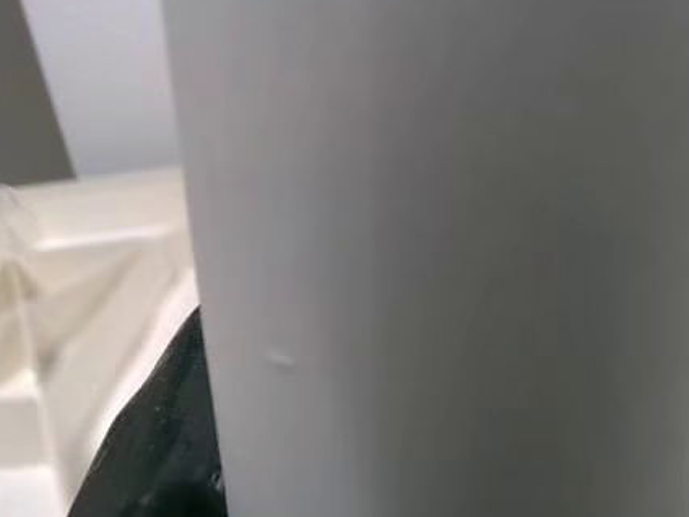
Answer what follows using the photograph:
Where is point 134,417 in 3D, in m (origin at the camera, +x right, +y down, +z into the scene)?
(-0.021, 0.016, 0.066)

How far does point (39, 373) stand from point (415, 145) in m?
0.287

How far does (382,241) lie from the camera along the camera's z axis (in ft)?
0.163

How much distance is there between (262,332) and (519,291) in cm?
2.2

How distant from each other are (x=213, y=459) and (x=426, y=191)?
34mm

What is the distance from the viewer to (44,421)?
244 mm

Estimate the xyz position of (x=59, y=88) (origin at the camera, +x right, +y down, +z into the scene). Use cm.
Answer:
(-27.6, -16.5, 62.6)

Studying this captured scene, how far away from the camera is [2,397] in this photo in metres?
0.263

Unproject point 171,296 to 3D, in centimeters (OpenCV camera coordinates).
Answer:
(-9.1, 2.0, 34.7)

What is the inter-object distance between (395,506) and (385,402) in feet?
0.035

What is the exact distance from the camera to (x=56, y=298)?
1.193 ft

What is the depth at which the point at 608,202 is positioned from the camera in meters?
0.048

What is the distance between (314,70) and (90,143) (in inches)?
25.96

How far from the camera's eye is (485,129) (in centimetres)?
4.5

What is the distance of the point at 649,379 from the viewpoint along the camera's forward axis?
5.5 cm

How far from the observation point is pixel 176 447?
63mm

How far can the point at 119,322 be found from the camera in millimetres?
326
